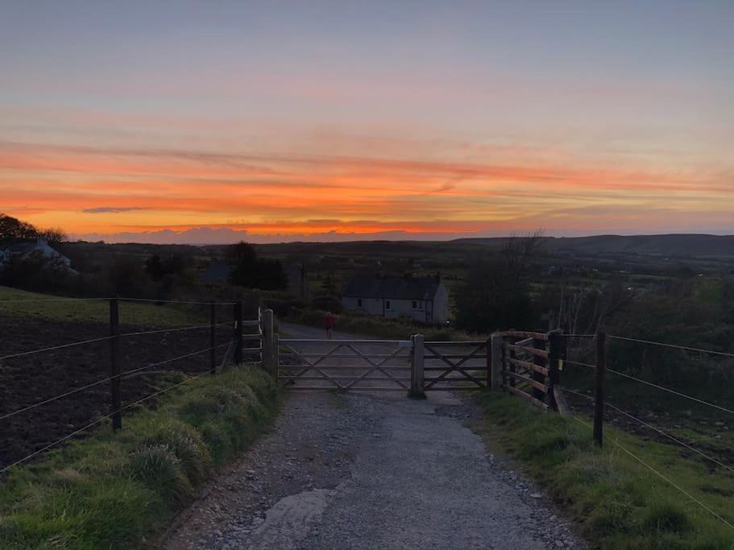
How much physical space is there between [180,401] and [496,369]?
7.62 meters

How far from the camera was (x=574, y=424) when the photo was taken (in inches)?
353

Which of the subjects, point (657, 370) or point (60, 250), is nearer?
point (657, 370)

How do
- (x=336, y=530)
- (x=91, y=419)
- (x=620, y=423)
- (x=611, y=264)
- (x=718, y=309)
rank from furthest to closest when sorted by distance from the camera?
(x=611, y=264) > (x=718, y=309) > (x=620, y=423) > (x=91, y=419) > (x=336, y=530)

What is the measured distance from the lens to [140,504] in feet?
17.3

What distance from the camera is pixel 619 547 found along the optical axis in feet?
16.7

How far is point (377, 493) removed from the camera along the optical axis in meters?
6.88

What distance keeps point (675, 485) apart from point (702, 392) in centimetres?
1624

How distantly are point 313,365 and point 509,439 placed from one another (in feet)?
19.7

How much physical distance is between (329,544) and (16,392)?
313 inches

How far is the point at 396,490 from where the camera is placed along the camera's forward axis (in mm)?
6984

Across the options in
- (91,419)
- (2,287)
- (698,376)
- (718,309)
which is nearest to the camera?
(91,419)

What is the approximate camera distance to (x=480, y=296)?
4434cm

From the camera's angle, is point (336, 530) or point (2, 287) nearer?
point (336, 530)

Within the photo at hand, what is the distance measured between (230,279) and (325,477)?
59.6m

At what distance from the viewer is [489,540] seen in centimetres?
555

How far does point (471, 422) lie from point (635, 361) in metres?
13.6

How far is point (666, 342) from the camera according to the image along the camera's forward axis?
2369cm

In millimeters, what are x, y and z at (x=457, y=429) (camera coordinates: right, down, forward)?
(1524, 2613, 10688)

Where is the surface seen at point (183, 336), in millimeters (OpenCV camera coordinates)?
(-7459, 2486, 25688)

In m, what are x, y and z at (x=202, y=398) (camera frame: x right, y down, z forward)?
(-2.33, 1.75, 8.98)

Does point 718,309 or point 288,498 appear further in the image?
point 718,309

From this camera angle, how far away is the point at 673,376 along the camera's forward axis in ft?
70.4
